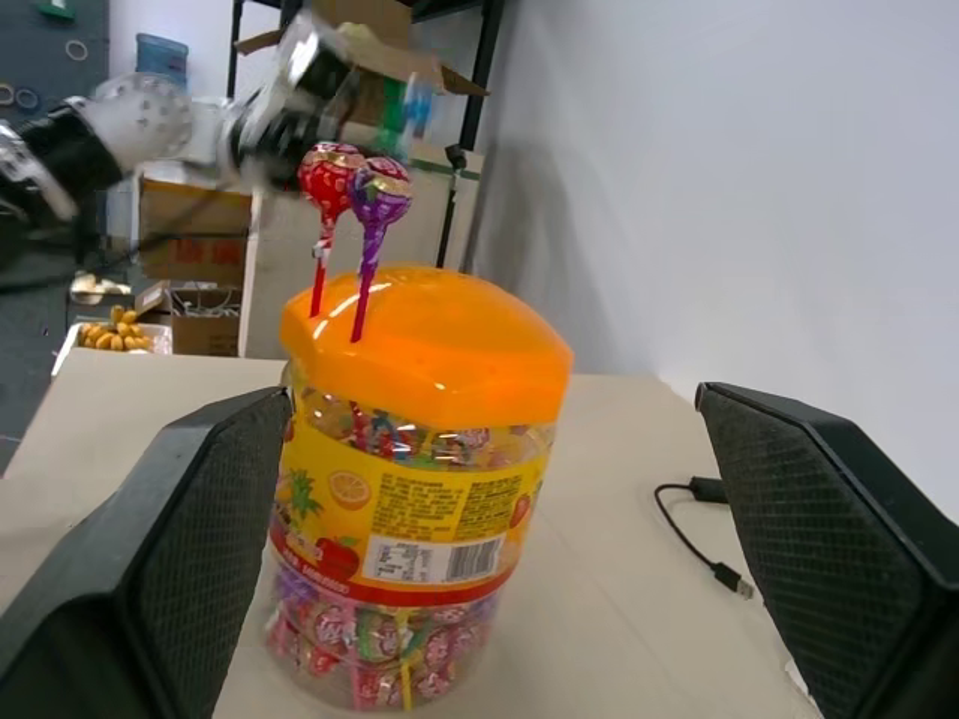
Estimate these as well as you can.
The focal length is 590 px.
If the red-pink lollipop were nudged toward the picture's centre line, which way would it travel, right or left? Right.
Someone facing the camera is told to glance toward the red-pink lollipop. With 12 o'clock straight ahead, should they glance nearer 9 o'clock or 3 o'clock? 3 o'clock.
